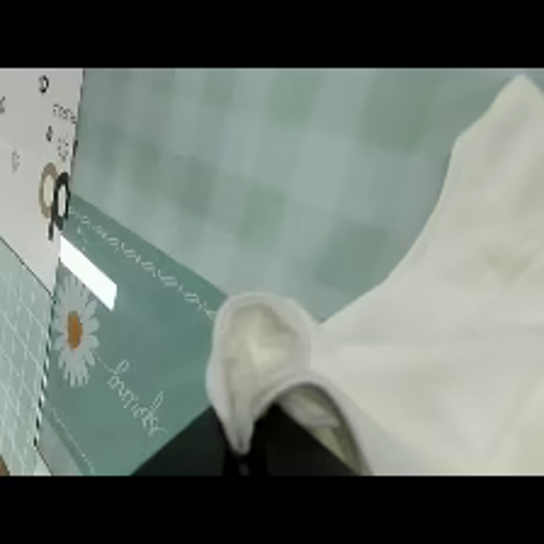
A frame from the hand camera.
What's the camera's distance to the spot at <98, 409>?
=> ~22.5 in
Distance of the spot at <265, 154> from the lens?
=> ~14.2 in
The spot at <222, 205> farther than the spot at <460, 224> by?
=> ~5.8 in
Need to know the nearer one: the spot at <231, 282> or the spot at <49, 423>.
=> the spot at <231, 282>
Camera-to-spot at <200, 154> range?
=> ~16.6 in
